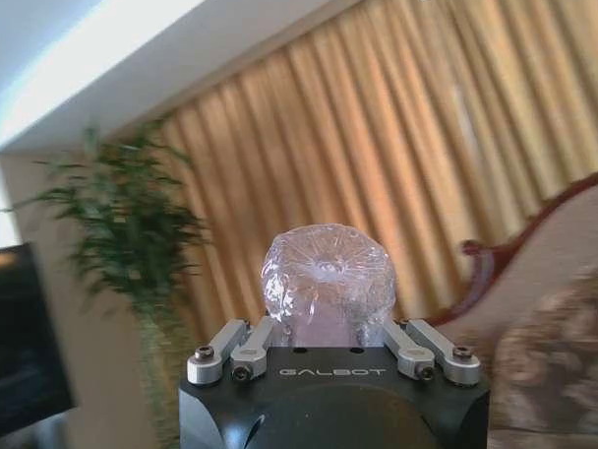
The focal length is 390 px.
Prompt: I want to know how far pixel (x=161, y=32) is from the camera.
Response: 1.75m

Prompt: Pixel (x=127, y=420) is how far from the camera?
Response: 2.58m

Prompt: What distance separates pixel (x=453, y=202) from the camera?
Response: 1.98m

